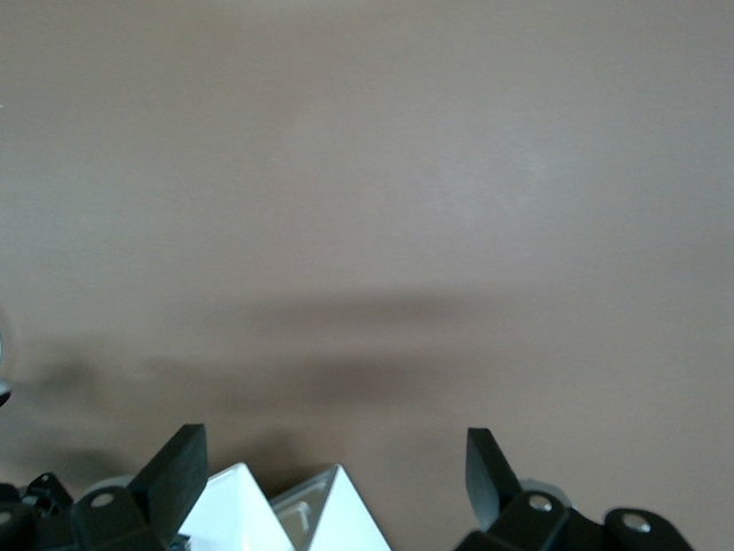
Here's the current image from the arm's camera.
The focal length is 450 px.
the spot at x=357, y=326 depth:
46.4 cm
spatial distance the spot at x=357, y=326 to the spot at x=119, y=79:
36.7 cm
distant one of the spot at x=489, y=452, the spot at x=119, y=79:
the spot at x=119, y=79
